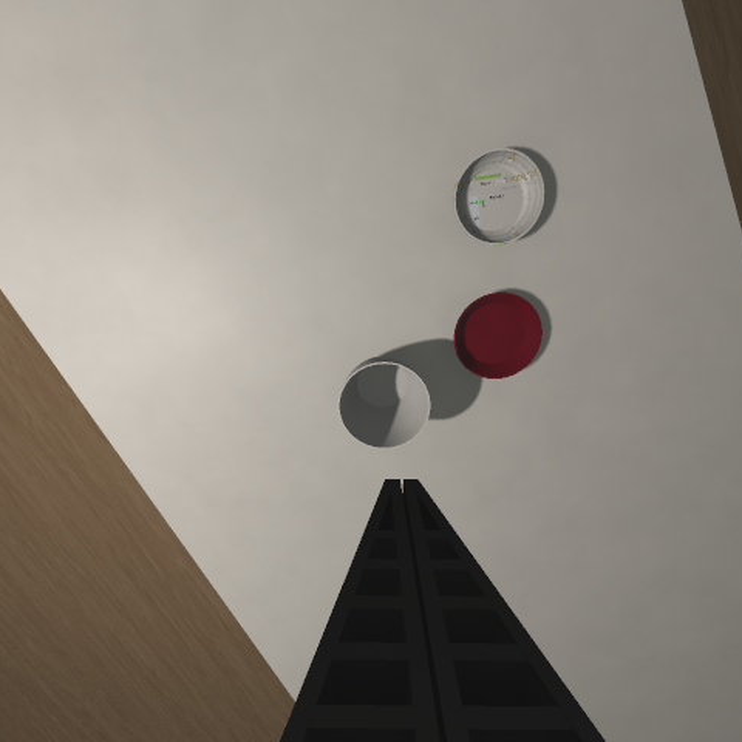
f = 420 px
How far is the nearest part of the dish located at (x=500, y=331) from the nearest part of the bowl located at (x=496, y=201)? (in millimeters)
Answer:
47
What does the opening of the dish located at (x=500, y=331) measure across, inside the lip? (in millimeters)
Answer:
89
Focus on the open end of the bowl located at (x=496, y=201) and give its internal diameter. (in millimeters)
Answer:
82
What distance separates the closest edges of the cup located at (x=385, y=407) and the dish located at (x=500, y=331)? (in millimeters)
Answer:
51
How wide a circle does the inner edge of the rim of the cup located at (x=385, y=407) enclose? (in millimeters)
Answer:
84
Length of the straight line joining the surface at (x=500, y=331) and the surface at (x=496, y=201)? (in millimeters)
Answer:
132
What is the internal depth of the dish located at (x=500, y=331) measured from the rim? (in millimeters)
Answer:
16
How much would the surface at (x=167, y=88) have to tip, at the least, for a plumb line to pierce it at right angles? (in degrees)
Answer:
0
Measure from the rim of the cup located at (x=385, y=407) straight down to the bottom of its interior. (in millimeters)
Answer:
77
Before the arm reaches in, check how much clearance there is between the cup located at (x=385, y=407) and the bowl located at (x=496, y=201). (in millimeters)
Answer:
138
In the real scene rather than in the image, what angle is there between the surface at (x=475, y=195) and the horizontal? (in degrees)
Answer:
0
